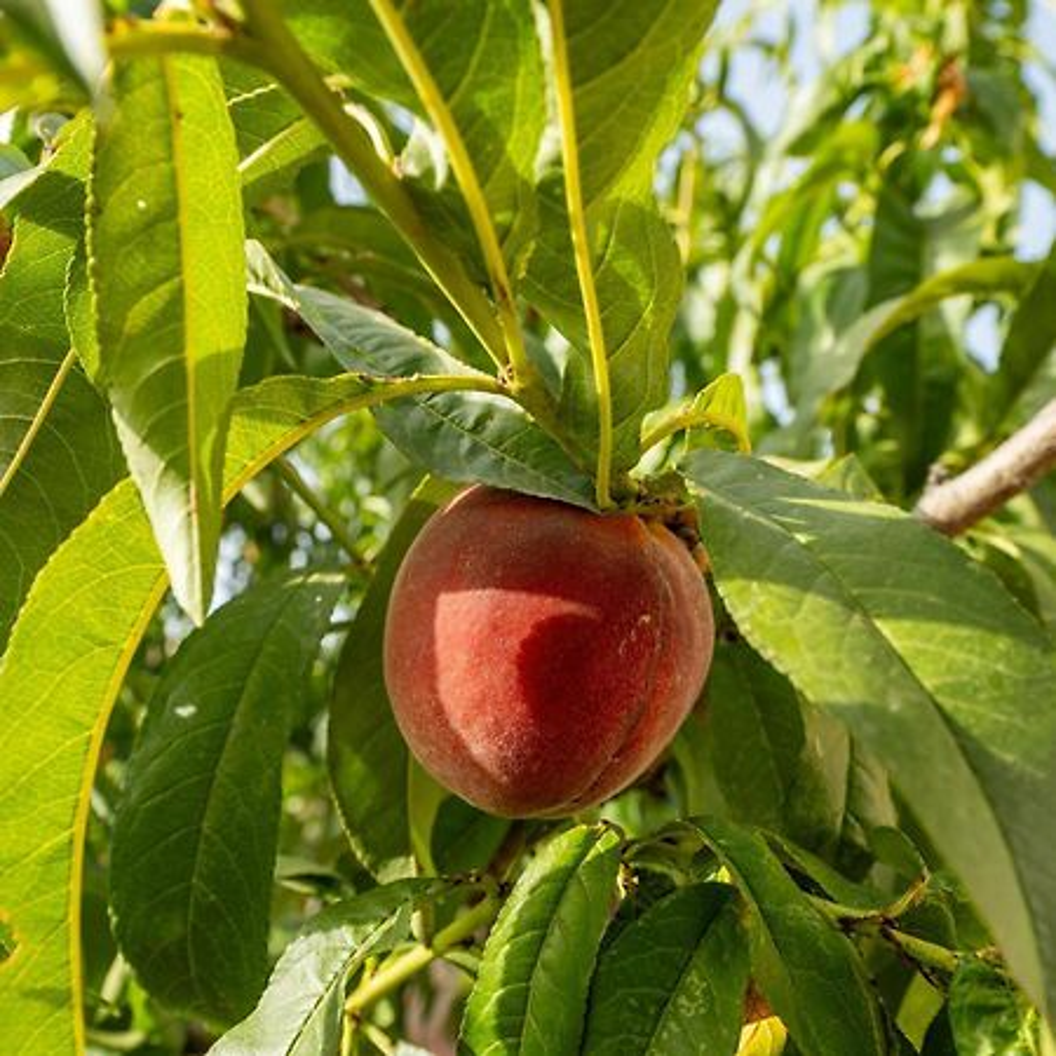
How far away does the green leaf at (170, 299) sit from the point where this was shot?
It's about 420 millimeters away.
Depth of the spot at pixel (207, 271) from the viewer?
Depth: 421 millimeters.
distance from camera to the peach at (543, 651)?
Depth: 459 millimeters.
